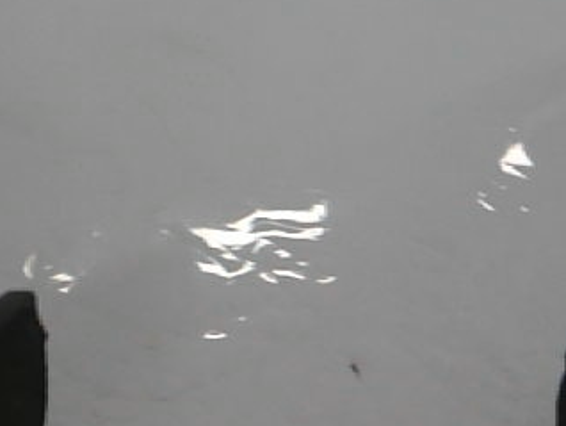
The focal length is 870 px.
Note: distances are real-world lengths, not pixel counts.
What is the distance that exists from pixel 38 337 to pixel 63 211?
0.119m

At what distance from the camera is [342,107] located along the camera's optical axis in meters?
0.242

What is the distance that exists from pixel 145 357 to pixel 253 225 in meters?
0.043

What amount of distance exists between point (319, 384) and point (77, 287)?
6.9 cm

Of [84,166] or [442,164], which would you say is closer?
[84,166]

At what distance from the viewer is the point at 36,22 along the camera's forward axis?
0.720 feet

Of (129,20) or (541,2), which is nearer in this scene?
(129,20)

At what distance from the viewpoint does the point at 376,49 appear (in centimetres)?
24.5

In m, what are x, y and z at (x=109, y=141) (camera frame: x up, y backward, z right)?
(0.018, -0.225, -0.044)

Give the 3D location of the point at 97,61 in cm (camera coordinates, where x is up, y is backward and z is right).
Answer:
(3.9, -22.4, -4.8)

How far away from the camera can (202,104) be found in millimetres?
231

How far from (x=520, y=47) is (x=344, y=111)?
0.198 feet

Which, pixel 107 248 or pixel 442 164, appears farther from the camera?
pixel 442 164

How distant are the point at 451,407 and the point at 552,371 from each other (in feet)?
0.112

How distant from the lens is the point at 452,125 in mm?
252

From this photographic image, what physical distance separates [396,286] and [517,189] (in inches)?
1.87

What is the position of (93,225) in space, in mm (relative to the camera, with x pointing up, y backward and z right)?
(-3, -225, -48)

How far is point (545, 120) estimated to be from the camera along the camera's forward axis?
0.856 feet

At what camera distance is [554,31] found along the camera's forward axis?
0.261 metres

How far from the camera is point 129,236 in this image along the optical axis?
0.747 ft

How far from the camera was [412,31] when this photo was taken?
0.813ft
